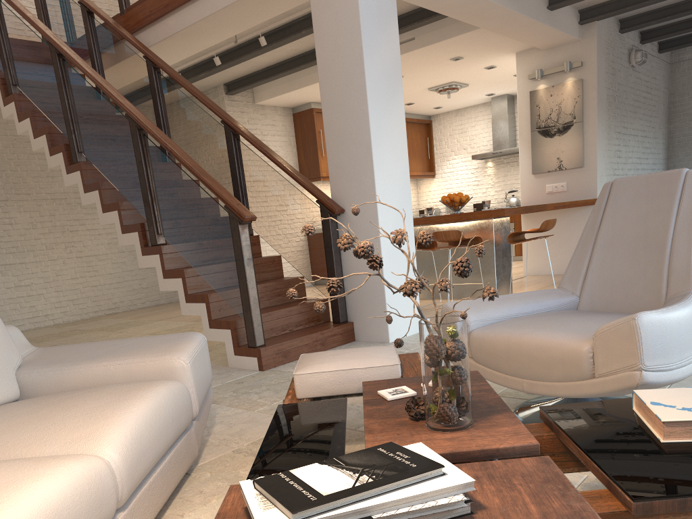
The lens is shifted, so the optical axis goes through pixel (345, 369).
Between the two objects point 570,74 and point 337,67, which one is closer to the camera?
point 337,67

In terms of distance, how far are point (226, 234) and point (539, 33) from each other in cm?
473

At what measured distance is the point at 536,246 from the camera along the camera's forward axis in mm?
7905

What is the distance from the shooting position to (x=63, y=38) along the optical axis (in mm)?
6426

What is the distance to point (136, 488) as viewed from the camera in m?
1.83

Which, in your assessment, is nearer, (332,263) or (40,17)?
(332,263)

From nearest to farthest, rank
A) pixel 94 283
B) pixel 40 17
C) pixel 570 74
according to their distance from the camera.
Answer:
pixel 40 17, pixel 570 74, pixel 94 283

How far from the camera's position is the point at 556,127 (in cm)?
734

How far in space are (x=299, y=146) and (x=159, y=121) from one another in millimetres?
4086

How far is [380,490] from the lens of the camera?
1.05 metres

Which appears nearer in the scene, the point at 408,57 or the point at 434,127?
the point at 408,57

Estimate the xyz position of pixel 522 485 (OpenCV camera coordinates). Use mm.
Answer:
(344, 227, 1150)

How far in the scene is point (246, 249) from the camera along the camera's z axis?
396 centimetres

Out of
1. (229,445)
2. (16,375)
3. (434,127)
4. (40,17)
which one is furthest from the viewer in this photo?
(434,127)

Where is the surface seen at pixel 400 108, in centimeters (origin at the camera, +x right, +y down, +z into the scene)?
(41, -197, 445)

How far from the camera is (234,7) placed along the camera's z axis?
5.13 m

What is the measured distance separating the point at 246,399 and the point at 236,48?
5.14 meters

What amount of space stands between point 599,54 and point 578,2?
1015mm

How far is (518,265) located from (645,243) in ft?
24.0

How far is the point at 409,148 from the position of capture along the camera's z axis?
36.3 ft

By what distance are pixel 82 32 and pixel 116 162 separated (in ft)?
8.28

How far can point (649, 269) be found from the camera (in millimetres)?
2544

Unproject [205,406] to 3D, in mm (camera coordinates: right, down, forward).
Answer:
(-625, 165, 2614)
